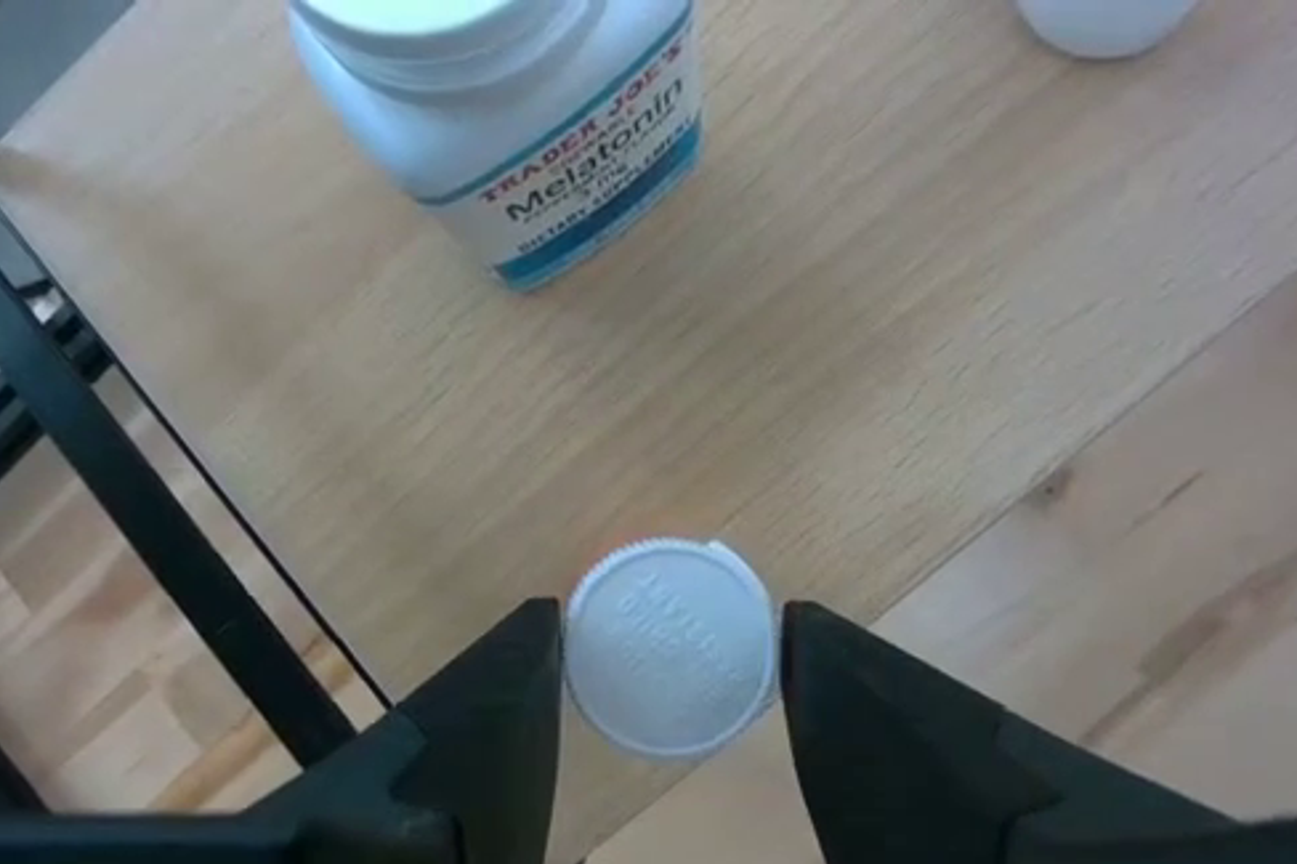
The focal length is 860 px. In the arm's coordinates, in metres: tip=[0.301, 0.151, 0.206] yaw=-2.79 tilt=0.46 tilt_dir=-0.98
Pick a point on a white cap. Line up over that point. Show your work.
White cap: at (665, 647)
Going straight down, the gripper lands at: (674, 636)
Offset right in the picture ≈ 0.000 m
Offset up in the picture ≈ -0.001 m
Picture right, in the arm's axes = (cos(yaw), sin(yaw)) = (cos(-2.79), sin(-2.79)) = (-0.939, -0.344)
Picture up, in the arm's axes = (-sin(yaw), cos(yaw)) = (0.344, -0.939)
Move = offset right · picture right + offset up · picture up = 0.000 · (-0.939, -0.344) + (-0.001) · (0.344, -0.939) = (0.000, 0.001) m
New position = tip + move = (0.301, 0.151) + (0.000, 0.001) = (0.301, 0.152) m
Length of the move = √(0.000² + 0.001²) = 0.001 m
Already lined up (within 0.02 m)? 0.001 < 0.02, so yes
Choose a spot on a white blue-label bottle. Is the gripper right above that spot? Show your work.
White blue-label bottle: at (495, 120)
Going straight down, the gripper lands at: (674, 636)
Offset right in the picture ≈ -0.022 m
Offset up in the picture ≈ 0.063 m
Picture right, in the arm's axes = (cos(yaw), sin(yaw)) = (cos(-2.79), sin(-2.79)) = (-0.939, -0.344)
Picture up, in the arm's axes = (-sin(yaw), cos(yaw)) = (0.344, -0.939)
Move = offset right · picture right + offset up · picture up = -0.022 · (-0.939, -0.344) + 0.063 · (0.344, -0.939) = (0.042, -0.052) m
New position = tip + move = (0.301, 0.151) + (0.042, -0.052) = (0.343, 0.099) m
Length of the move = √(0.042² + (-0.052)²) = 0.067 m
Lined up (within 0.02 m)? 0.067 ≥ 0.02, so no
